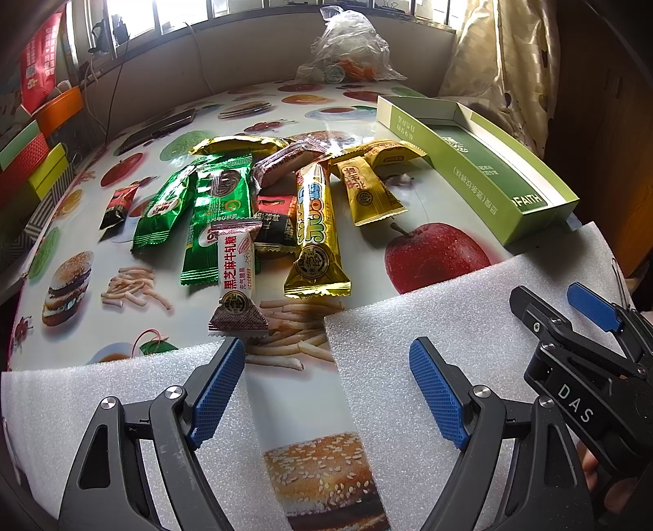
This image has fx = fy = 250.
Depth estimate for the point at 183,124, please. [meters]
0.335 meters.
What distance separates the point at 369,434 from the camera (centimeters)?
9.9 centimeters.
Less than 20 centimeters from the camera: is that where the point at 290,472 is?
Yes.
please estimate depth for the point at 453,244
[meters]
0.166 meters.
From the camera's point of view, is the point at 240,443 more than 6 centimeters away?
Yes.
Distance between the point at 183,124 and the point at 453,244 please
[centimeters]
45.5 centimeters.
